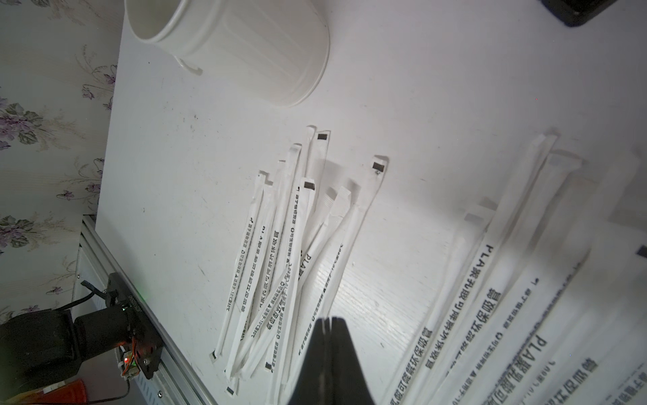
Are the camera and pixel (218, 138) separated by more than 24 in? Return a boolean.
false

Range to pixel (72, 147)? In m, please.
0.49 m, roughly.

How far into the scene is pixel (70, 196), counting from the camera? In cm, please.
Estimated at 51 cm.

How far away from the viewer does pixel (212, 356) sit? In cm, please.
About 29 cm.

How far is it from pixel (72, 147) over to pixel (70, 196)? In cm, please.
It's about 10 cm.

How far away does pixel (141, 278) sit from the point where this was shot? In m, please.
Roughly 0.39 m from the viewpoint.

